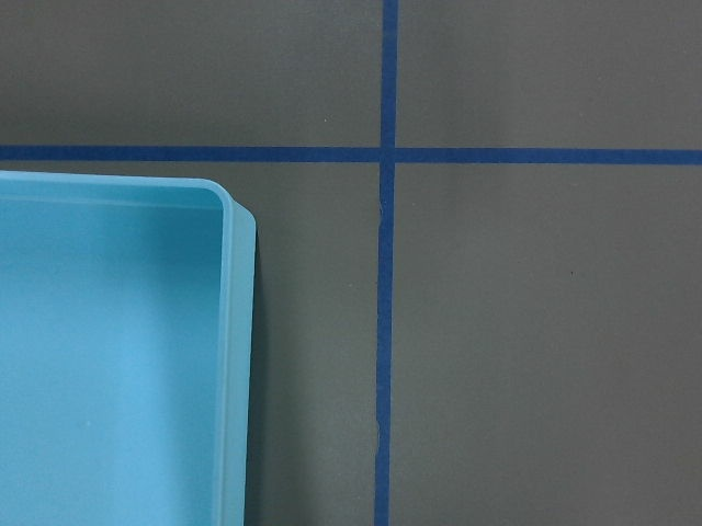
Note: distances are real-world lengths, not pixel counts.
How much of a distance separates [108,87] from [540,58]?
29.7 centimetres

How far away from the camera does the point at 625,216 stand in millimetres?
349

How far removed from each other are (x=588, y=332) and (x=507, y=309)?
0.059 metres

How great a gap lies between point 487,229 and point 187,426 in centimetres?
25.1

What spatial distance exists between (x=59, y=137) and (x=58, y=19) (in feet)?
0.265

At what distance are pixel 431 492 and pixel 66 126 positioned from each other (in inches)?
14.24

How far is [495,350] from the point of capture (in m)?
0.354

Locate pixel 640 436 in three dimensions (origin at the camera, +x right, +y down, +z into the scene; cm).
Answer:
(20.4, 12.4, 35.6)

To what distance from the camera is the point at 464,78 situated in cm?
34.6

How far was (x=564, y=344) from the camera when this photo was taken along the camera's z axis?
1.160 ft

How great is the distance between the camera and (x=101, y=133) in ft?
1.145

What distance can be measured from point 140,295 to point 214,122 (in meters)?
0.130

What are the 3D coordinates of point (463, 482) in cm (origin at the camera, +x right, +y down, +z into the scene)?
(7.9, 15.7, 35.8)

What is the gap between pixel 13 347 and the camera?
0.353 meters

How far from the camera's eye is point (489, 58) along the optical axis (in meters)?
0.345

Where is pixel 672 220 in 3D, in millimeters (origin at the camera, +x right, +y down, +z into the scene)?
(223, -28, 349)

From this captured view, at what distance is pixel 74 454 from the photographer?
1.166 feet

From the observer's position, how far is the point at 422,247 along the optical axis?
35.1cm
